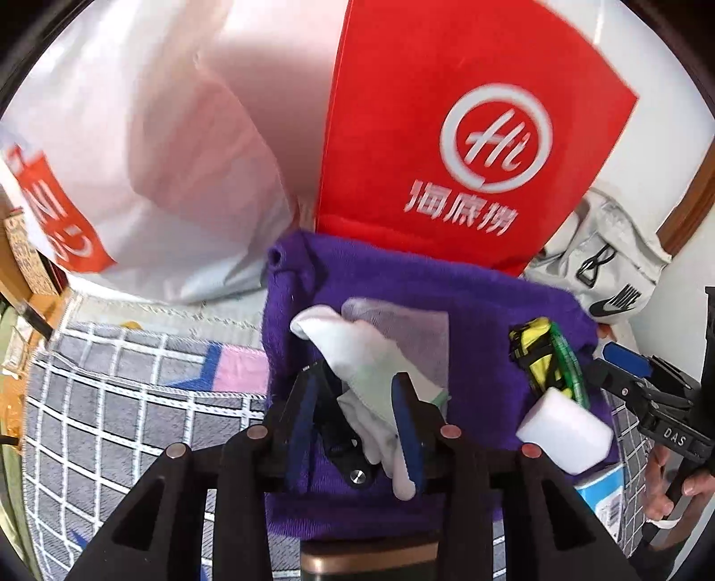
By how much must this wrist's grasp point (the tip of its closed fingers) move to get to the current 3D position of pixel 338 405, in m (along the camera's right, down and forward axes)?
(-0.009, 0.026, 0.038)

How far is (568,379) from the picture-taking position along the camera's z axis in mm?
198

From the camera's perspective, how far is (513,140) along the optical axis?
13.5cm

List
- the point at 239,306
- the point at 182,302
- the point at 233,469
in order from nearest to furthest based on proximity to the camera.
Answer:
1. the point at 233,469
2. the point at 182,302
3. the point at 239,306

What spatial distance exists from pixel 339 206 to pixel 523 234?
16.5 cm

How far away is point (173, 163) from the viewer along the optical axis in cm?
9.2

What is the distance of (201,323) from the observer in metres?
0.20

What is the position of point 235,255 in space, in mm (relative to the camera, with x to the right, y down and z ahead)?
(-82, -38, 177)

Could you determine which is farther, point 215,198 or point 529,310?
point 529,310

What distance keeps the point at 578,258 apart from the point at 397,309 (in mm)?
236

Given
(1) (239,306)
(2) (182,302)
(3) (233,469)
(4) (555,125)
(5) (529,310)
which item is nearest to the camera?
(3) (233,469)

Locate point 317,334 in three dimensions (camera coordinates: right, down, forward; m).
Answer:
(-0.021, 0.014, 0.157)

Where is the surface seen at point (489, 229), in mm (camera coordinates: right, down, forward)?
(117, -69, 207)

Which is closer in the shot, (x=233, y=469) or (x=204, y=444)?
(x=233, y=469)

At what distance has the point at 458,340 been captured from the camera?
0.748 feet

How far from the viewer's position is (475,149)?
0.485 feet

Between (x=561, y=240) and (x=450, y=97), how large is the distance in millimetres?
222

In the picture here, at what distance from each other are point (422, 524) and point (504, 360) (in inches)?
6.55

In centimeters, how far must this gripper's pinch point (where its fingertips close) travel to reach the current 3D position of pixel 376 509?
9.2

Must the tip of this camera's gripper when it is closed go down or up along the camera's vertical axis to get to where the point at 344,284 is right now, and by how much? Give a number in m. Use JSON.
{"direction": "up", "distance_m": 0.057}

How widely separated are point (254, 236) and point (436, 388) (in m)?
0.17

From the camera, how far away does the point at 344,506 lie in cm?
14.0

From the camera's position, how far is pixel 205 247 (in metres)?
0.15

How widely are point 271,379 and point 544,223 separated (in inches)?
9.98

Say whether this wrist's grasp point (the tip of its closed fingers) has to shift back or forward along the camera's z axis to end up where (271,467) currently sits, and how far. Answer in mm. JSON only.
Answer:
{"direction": "back", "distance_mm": 63}

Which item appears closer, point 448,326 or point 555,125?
point 555,125

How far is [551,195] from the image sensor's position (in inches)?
6.66
